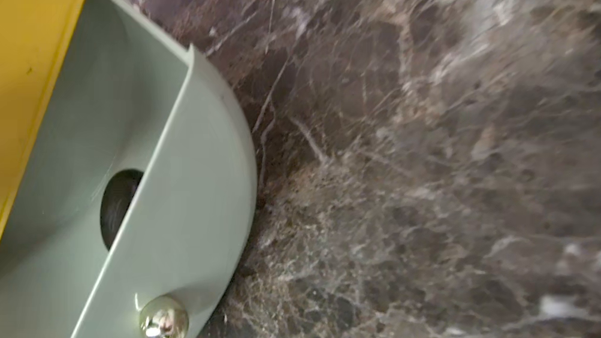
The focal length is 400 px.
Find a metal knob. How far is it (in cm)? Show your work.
Pixel: (161, 317)
Endpoints: (142, 332), (186, 313)
Size in pixels = √((186 - 142)² + (332 - 313)²) = 48 px
Real size ≈ 2.1 cm
Distance from the camera = focal length · real size / size in pixels = 400 · 2.1 / 48 = 17.5 cm
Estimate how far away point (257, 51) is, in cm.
25.3
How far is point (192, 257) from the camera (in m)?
0.185
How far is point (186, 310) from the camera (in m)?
0.202
